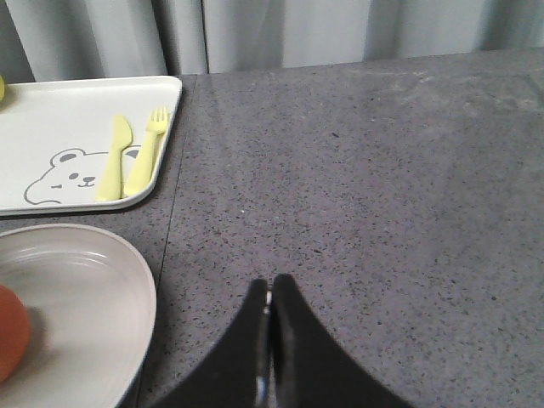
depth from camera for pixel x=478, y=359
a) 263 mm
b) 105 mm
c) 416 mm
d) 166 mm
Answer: a
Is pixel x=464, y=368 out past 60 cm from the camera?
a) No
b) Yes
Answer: a
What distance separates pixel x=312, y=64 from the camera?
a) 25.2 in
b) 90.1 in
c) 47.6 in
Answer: a
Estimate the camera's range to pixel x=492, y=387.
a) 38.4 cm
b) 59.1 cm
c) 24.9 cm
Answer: c
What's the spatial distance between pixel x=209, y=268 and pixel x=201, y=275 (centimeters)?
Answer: 0.9 cm
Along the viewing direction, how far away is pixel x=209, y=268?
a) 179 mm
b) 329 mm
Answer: b
